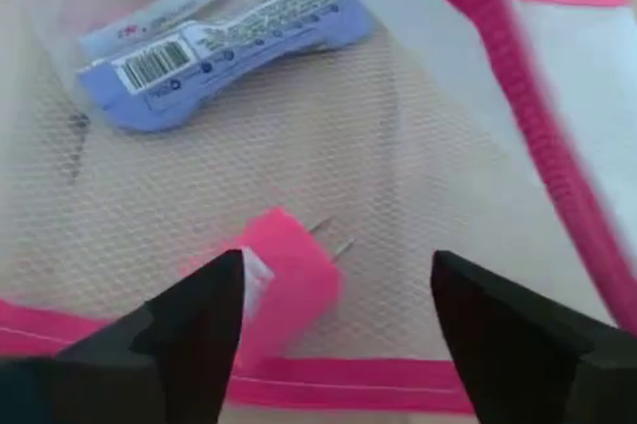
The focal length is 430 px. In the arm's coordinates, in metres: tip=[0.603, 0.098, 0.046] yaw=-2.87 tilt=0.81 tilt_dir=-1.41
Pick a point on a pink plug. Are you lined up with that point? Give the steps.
Pink plug: at (285, 277)
Spot straight below the gripper: (315, 305)
Gap right in the image: about -0.011 m
Gap up in the image: about 0.008 m
Image right, in the arm's axes = (cos(yaw), sin(yaw)) = (cos(-2.87), sin(-2.87)) = (-0.963, -0.268)
Image up, in the arm's axes = (-sin(yaw), cos(yaw)) = (0.268, -0.963)
Move = gap right * image right + gap up * image up = -0.011 * (-0.963, -0.268) + 0.008 * (0.268, -0.963) = (0.013, -0.005) m
New position = tip + move = (0.603, 0.098) + (0.013, -0.005) = (0.616, 0.093) m
Length of the move = sqrt(0.013^2 + (-0.005)^2) = 0.014 m
Lined up (within 0.02 m)? 0.014 < 0.02, so yes
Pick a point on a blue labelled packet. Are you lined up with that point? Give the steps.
Blue labelled packet: at (215, 48)
Spot straight below the gripper: (315, 305)
Gap right in the image: about -0.044 m
Gap up in the image: about 0.100 m
Image right, in the arm's axes = (cos(yaw), sin(yaw)) = (cos(-2.87), sin(-2.87)) = (-0.963, -0.268)
Image up, in the arm's axes = (-sin(yaw), cos(yaw)) = (0.268, -0.963)
Move = gap right * image right + gap up * image up = -0.044 * (-0.963, -0.268) + 0.100 * (0.268, -0.963) = (0.069, -0.085) m
New position = tip + move = (0.603, 0.098) + (0.069, -0.085) = (0.672, 0.013) m
Length of the move = sqrt(0.069^2 + (-0.085)^2) = 0.109 m
Lined up (within 0.02 m)? 0.109 >= 0.02, so no
